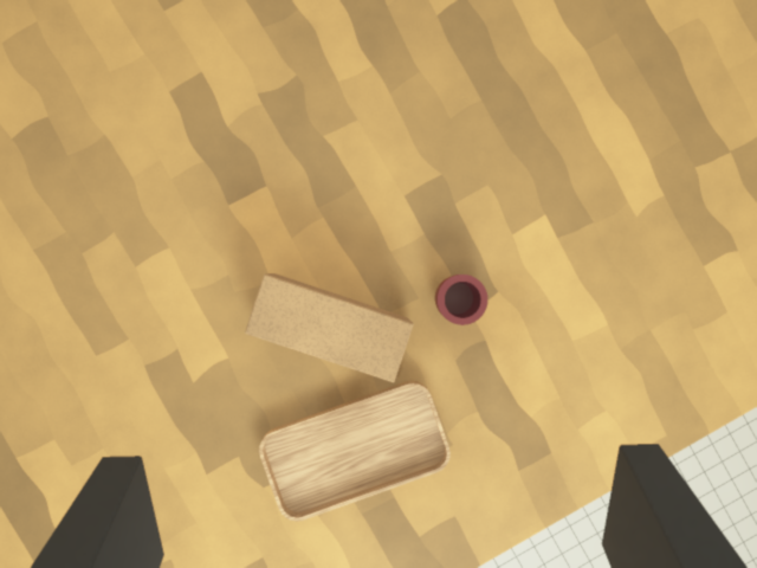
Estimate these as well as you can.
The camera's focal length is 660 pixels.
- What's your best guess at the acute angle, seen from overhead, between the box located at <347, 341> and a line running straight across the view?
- 19°
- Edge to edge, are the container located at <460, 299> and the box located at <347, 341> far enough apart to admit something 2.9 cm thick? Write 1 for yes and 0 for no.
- 0
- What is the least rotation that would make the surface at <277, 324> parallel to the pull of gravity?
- 90°
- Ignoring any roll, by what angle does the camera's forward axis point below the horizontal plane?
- 88°
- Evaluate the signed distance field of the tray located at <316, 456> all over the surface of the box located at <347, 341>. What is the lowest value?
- 1.1 cm
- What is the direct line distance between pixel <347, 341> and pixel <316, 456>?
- 9.8 cm
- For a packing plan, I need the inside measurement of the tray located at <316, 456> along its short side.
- 5.7 cm
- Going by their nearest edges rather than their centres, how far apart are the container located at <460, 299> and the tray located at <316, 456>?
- 4.7 cm
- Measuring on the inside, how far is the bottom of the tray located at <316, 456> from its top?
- 1.0 cm
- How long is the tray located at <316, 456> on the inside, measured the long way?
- 11.5 cm
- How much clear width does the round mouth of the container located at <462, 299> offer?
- 2.4 cm
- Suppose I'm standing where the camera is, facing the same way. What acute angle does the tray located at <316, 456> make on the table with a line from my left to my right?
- 19°
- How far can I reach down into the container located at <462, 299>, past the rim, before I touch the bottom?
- 2.4 cm
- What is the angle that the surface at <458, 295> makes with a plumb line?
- 90°
